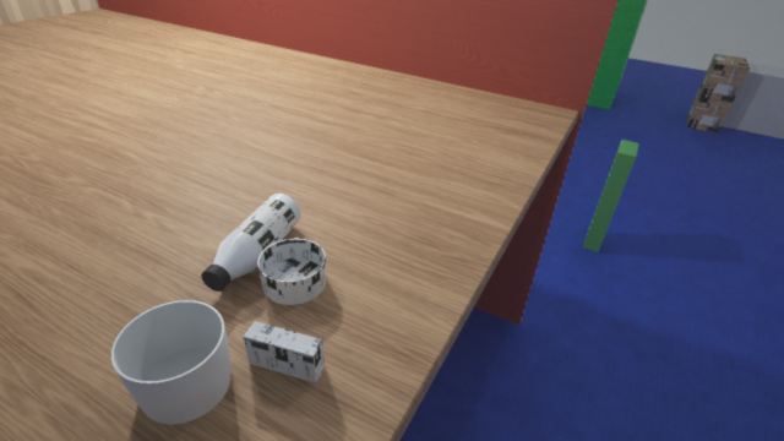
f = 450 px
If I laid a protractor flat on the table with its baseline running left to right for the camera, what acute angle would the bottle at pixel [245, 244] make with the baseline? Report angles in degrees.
70
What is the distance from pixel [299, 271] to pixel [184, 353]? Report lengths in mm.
156
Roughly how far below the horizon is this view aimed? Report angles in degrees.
36
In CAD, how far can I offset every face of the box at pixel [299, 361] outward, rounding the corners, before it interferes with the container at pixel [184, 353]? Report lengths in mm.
14
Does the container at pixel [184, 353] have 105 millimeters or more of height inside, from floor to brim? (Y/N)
N
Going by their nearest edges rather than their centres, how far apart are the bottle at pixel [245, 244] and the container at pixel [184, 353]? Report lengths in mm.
66
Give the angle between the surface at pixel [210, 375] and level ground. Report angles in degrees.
87
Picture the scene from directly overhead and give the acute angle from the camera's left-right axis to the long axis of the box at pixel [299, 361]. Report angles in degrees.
17
